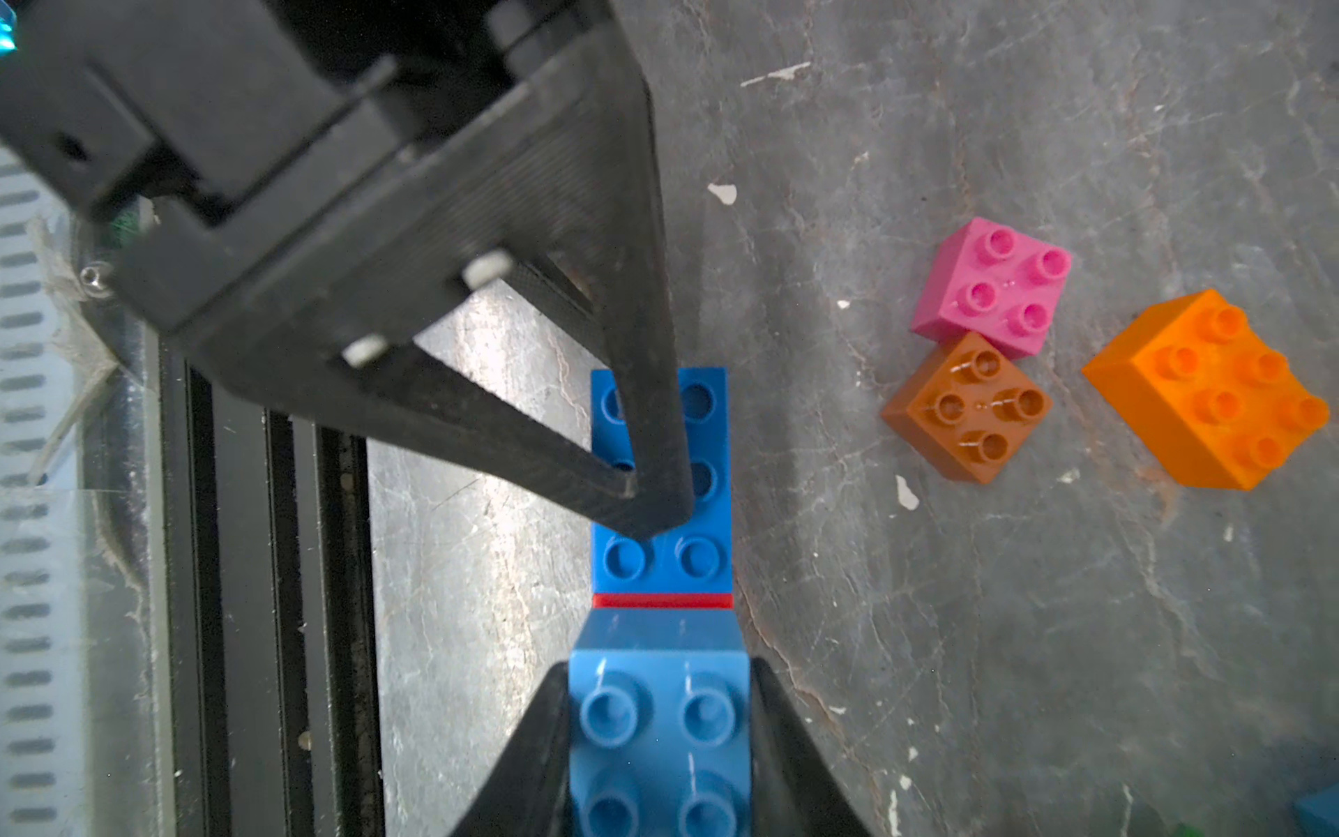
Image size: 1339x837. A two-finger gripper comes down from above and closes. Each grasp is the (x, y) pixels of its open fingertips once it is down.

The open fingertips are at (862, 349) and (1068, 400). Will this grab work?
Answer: Yes

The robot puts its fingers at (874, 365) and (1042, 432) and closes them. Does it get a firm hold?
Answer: Yes

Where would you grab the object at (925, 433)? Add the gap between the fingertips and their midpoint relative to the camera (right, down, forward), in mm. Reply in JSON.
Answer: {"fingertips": [[878, 328], [1061, 395]], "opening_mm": 62, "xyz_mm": [103, -17, 155]}

